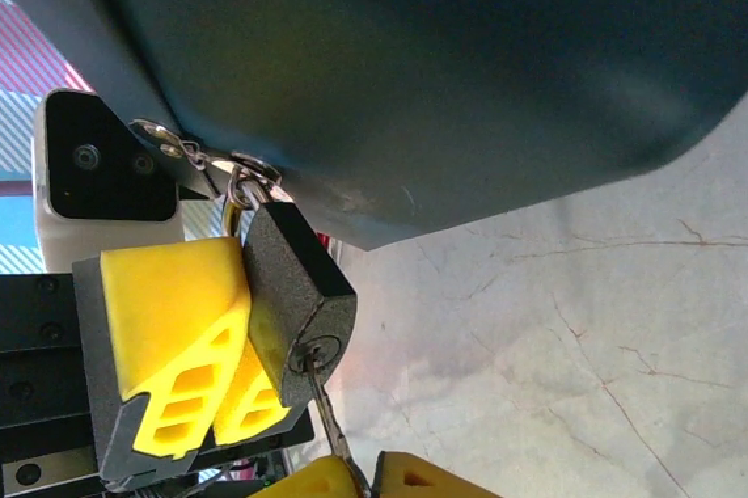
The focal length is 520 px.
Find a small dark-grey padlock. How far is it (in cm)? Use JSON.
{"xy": [303, 316], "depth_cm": 9.2}
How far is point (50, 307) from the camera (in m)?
0.152
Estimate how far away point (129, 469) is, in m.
0.131
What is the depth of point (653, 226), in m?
0.115
